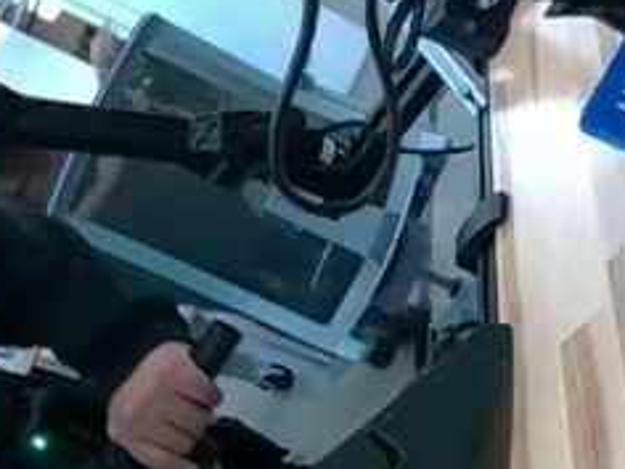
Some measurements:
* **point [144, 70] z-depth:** 1.877 metres
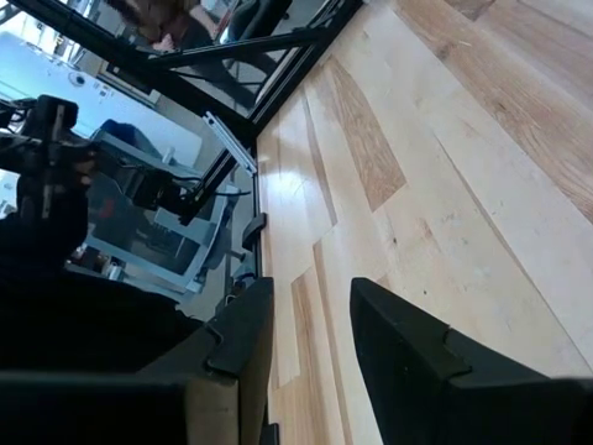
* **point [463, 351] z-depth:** 0.067 metres
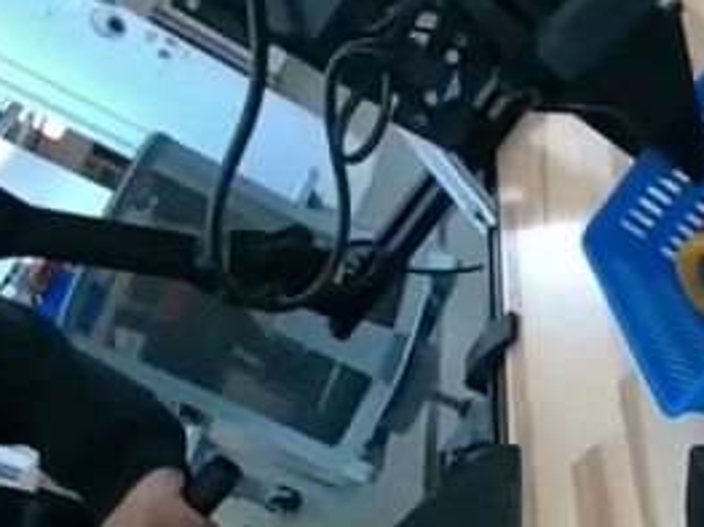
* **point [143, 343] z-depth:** 1.806 metres
